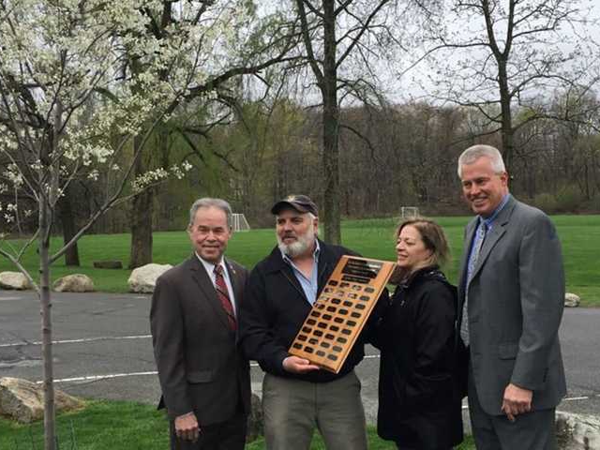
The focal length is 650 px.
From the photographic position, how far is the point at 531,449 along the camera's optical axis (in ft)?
10.7

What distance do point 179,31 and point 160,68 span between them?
0.33m

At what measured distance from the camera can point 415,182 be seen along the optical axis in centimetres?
1842

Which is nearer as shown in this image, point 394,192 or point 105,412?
point 105,412

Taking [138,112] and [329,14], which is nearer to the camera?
[138,112]

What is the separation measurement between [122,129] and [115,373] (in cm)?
399

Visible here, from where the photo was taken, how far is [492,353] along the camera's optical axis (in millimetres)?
3270

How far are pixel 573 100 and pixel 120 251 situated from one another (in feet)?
95.3

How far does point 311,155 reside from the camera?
2036 centimetres

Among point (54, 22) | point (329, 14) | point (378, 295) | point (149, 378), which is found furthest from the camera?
point (329, 14)

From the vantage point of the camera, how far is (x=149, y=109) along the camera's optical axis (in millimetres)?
5266

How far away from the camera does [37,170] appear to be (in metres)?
4.60

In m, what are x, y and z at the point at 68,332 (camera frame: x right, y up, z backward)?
(-4.21, -1.96, -11.86)

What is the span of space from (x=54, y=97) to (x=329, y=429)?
284cm

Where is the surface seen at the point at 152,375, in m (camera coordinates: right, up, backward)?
(-1.86, -1.90, -8.19)

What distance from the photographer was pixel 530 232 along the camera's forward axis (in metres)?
3.19

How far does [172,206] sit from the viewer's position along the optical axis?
40977mm

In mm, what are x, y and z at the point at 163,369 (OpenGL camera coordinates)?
(-736, -782, -3504)

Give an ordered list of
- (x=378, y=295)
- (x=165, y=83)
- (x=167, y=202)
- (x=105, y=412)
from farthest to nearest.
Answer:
(x=167, y=202)
(x=105, y=412)
(x=165, y=83)
(x=378, y=295)

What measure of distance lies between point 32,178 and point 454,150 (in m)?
17.4

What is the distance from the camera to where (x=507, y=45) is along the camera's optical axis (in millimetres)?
17832

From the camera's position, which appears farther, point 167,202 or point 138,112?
point 167,202

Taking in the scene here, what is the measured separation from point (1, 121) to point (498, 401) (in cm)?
445
